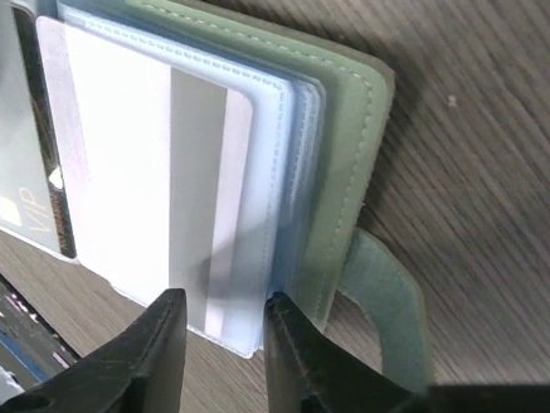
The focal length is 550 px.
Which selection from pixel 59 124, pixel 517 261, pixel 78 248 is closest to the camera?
pixel 517 261

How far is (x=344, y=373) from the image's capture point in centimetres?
8.7

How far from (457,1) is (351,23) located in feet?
0.059

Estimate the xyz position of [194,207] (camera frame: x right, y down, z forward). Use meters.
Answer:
(-0.019, 0.000, 0.128)

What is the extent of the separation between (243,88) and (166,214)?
0.046 m

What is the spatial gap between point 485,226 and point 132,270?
9.7 centimetres

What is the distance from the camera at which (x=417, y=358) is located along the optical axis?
0.395 ft

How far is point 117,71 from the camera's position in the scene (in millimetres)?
114

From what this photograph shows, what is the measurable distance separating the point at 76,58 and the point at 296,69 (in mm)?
51

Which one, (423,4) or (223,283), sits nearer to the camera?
(423,4)

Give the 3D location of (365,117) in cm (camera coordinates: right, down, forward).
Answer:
(1.6, -1.6, 10.1)

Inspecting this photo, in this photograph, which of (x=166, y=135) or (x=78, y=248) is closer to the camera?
(x=166, y=135)

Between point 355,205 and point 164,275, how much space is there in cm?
6.3

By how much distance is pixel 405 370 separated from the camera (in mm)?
123

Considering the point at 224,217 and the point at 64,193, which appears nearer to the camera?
the point at 224,217

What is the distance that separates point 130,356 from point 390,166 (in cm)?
6.2

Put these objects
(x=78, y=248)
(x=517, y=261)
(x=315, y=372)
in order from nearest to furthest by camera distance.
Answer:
(x=315, y=372)
(x=517, y=261)
(x=78, y=248)

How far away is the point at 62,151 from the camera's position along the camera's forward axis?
0.141m

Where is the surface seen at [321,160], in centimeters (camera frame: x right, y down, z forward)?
(0.9, -0.9, 11.0)

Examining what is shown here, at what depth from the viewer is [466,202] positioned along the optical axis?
10.8cm

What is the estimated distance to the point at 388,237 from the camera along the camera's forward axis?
122 mm

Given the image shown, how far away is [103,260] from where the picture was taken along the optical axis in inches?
6.43

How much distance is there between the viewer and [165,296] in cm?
13.4
